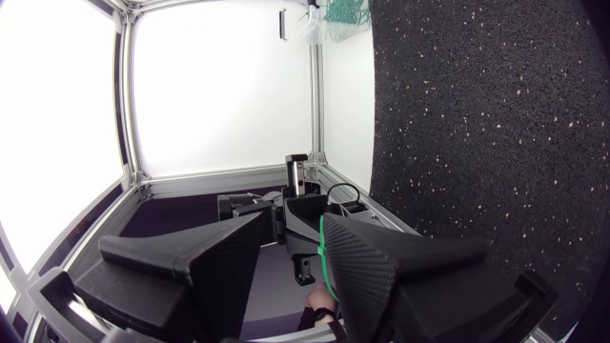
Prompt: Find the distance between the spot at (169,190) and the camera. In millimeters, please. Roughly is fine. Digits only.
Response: 733

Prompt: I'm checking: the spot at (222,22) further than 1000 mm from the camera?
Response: No.

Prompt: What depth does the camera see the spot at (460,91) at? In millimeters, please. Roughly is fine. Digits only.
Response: 251

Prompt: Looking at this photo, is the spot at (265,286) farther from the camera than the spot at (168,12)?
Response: Yes.

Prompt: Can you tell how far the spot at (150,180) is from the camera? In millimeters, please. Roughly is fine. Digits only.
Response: 708

